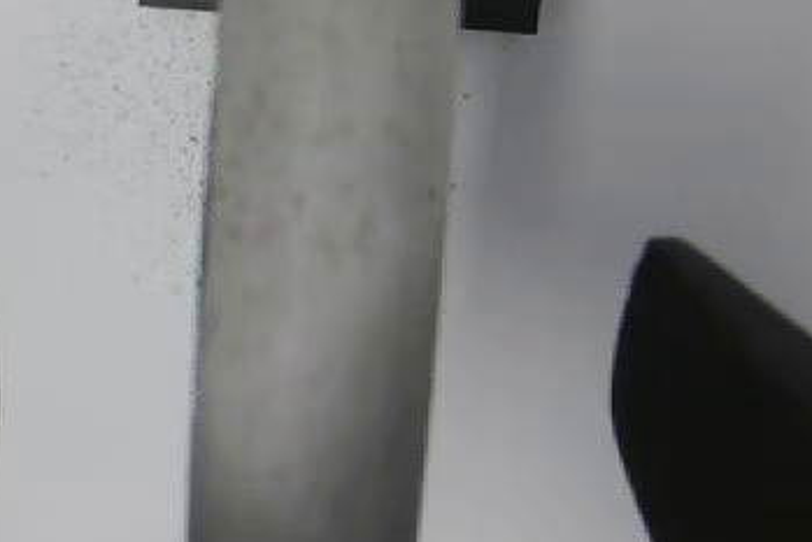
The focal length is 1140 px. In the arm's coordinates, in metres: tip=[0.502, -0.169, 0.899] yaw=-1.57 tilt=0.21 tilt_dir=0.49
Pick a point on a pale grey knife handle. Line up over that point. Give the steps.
Pale grey knife handle: pixel (317, 289)
Where the gripper would land: (310, 343)
Error right in the picture ≈ 0.003 m
Error up in the picture ≈ 0.017 m
Picture right, in the arm's axes = (cos(yaw), sin(yaw)) = (cos(-1.57), sin(-1.57)) = (0.001, -1.000)
Picture up, in the arm's axes = (-sin(yaw), cos(yaw)) = (1.000, 0.001)
Move = error right * picture right + error up * picture up = 0.003 * (0.001, -1.000) + 0.017 * (1.000, 0.001) = (0.017, -0.003) m
Goal = tip + move = (0.502, -0.169) + (0.017, -0.003) = (0.519, -0.172) m
Length of the move = sqrt(0.017^2 + (-0.003)^2) = 0.017 m
Lined up before moving (within 0.02 m)? 0.017 < 0.02, so yes
